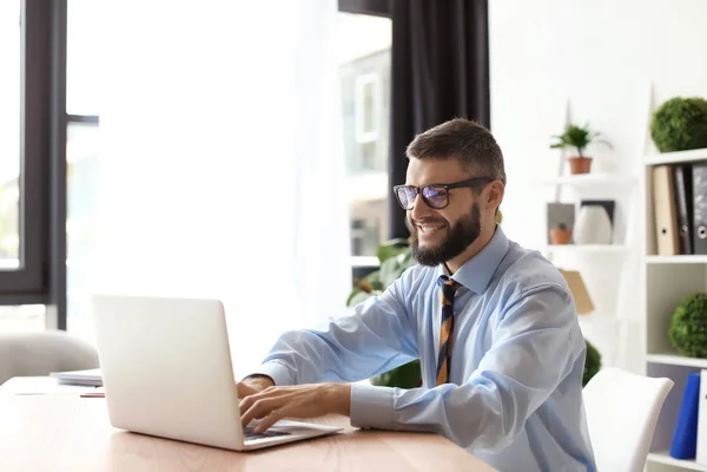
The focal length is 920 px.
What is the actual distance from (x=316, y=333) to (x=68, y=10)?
2471 millimetres

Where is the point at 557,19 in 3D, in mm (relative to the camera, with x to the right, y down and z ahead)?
(897, -948, 4016)

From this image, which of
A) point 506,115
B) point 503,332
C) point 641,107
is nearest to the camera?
point 503,332

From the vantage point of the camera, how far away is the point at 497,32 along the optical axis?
438 cm

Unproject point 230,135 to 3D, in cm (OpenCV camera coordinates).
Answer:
(-54, -44, 401)

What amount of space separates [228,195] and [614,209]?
64.3 inches

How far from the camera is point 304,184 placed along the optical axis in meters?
4.16

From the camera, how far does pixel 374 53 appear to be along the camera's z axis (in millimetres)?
4688

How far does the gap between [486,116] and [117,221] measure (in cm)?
185

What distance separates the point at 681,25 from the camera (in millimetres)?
3439

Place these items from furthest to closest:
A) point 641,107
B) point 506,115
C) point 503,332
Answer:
point 506,115 > point 641,107 > point 503,332

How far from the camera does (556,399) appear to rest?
183cm

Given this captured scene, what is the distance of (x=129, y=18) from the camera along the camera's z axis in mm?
3801

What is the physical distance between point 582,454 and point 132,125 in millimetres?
2555

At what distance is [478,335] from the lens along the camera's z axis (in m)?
1.87

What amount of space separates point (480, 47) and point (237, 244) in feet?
5.19

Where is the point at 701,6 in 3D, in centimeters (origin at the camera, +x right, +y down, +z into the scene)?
(128, -84, 336)

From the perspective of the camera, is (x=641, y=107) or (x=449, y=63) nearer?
(x=641, y=107)

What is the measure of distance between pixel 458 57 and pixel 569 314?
2969 mm

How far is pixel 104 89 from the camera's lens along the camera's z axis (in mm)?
3766

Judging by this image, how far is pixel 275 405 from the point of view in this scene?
5.08 feet

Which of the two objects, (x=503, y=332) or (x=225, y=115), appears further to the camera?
(x=225, y=115)

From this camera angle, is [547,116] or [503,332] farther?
[547,116]
